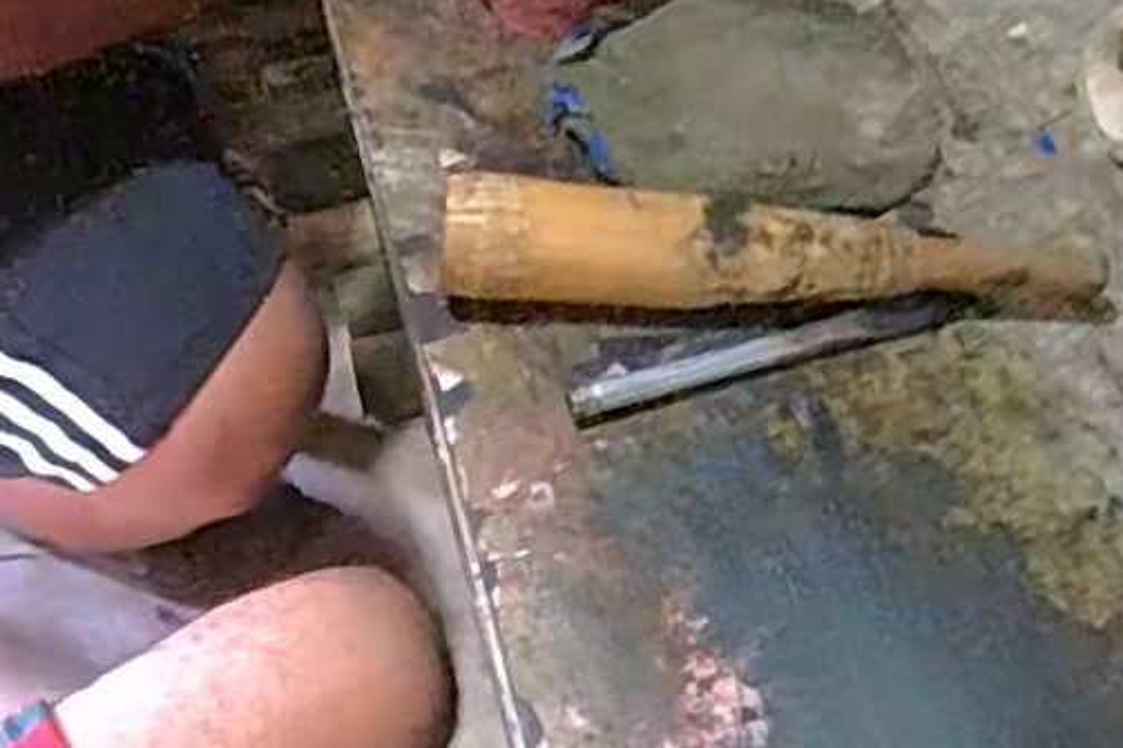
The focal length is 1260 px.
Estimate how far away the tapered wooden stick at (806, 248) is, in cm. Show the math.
Edge pixels: (441, 231), (1104, 281)
Real size: about 28.1 cm
Apparent size = sqrt((1104 - 441)^2 + (281 - 231)^2) = 665 px
Distance = focal length * real size / apparent size = 1260 * 28.1 / 665 = 53.2 cm
